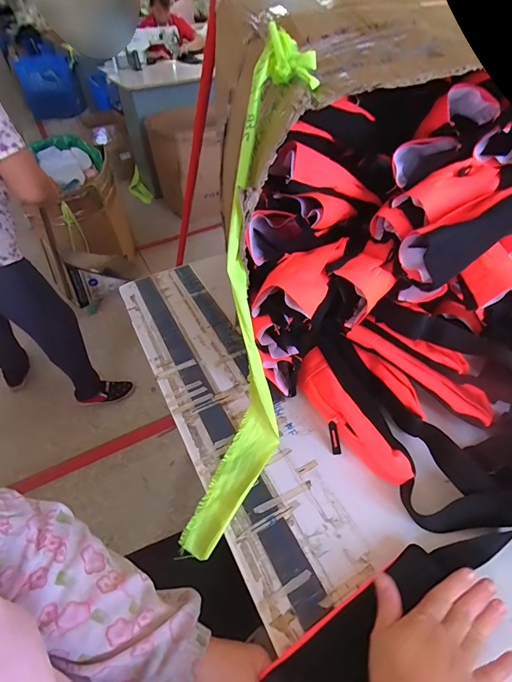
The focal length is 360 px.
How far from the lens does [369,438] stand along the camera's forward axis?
1.545 ft

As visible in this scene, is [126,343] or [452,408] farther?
[126,343]

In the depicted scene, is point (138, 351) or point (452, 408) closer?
point (452, 408)

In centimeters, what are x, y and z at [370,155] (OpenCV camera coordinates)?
(20.7, -33.6, 64.9)

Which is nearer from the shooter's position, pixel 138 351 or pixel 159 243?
pixel 138 351

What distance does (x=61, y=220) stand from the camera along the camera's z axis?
1591mm

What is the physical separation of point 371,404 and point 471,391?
0.140 m

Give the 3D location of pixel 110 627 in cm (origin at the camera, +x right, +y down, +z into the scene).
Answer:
(-12.9, 25.5, 31.9)

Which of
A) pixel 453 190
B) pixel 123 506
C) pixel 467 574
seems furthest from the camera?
pixel 123 506

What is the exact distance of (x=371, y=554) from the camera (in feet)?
1.370

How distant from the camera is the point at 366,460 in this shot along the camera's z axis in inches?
18.42

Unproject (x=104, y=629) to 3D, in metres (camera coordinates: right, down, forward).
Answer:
(-0.135, 0.257, 0.319)

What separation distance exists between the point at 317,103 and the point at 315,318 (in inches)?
8.51

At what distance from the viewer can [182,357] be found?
2.104 ft

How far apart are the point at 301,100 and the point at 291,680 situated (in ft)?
1.756

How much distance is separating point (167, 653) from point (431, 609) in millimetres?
250

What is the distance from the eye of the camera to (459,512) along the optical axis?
41.7 centimetres

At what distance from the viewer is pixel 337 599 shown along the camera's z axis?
0.388 metres

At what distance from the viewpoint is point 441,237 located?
0.429 metres

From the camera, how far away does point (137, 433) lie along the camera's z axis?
1.363m

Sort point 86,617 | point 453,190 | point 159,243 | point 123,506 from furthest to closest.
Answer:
point 159,243 > point 123,506 > point 453,190 > point 86,617

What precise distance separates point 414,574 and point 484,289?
0.370 m

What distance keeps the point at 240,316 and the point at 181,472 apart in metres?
0.997
